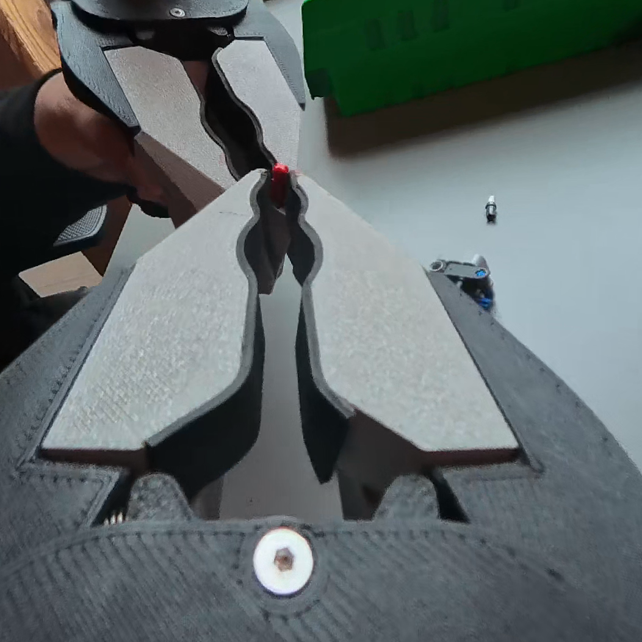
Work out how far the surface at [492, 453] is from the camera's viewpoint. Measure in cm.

About 7.1cm from the camera.

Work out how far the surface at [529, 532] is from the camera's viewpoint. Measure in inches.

Estimated at 2.5in.

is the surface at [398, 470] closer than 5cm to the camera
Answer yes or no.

no

